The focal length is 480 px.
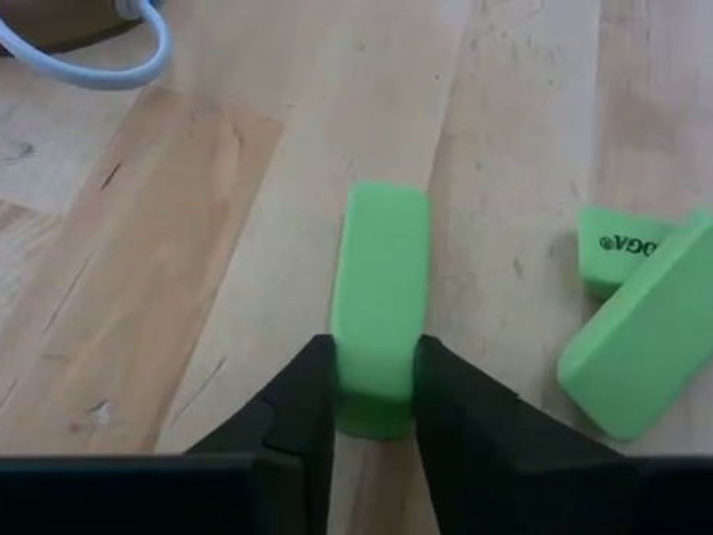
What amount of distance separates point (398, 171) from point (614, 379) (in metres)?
0.07

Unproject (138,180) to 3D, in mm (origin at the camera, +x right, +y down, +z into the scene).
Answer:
(-57, -23, 123)

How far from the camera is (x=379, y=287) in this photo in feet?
0.35

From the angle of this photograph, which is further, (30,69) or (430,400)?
(30,69)

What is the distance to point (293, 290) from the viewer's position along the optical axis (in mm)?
117

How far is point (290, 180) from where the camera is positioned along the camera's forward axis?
12.9cm

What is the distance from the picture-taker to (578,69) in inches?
6.37

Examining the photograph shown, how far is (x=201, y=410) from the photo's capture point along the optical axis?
0.10 m

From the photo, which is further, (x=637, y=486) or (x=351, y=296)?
(x=351, y=296)

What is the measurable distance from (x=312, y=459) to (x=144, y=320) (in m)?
0.06

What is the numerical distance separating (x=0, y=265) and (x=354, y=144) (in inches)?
3.73

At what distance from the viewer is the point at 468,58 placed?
0.16 metres

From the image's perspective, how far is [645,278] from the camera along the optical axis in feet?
0.37

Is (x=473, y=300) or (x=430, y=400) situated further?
(x=473, y=300)

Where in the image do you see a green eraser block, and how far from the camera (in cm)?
(379, 303), 10.6 cm

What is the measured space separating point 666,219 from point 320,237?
100 millimetres

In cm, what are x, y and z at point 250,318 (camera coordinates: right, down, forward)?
(-2.5, 1.2, 11.3)

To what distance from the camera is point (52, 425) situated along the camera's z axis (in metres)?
0.10
